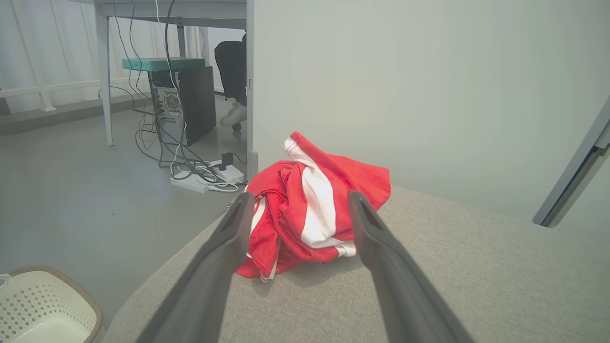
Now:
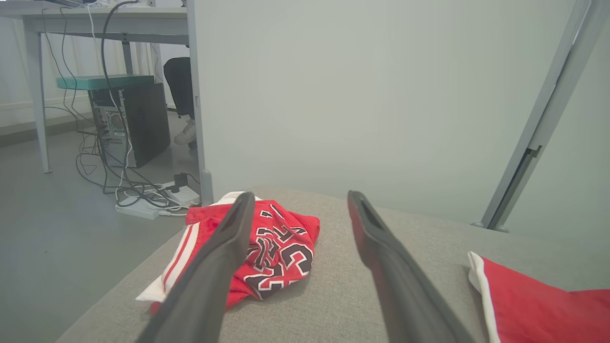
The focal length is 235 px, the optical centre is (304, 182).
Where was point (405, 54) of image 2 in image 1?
[467, 39]
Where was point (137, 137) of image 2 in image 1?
[189, 117]
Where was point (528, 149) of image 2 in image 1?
[594, 147]
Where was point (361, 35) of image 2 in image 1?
[420, 19]
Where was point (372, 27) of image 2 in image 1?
[433, 10]
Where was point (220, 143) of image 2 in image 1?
[269, 124]
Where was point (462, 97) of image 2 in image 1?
[525, 86]
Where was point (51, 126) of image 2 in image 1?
[112, 104]
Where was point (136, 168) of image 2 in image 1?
[187, 146]
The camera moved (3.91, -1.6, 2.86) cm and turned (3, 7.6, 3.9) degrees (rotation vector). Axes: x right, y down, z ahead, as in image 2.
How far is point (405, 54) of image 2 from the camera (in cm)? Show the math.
In image 1: (467, 39)
Lens distortion: too large to triangulate
Depth by eye: about 59.9 cm
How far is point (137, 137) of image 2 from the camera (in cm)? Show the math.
In image 1: (189, 117)
Lens distortion: small
Without the rotation = (189, 117) rotated by (-3, -7.6, -3.9) degrees = (145, 135)
Parallax in x = 145 - 137 = 8 px, too small to triangulate
Depth by eye: about 142.3 cm
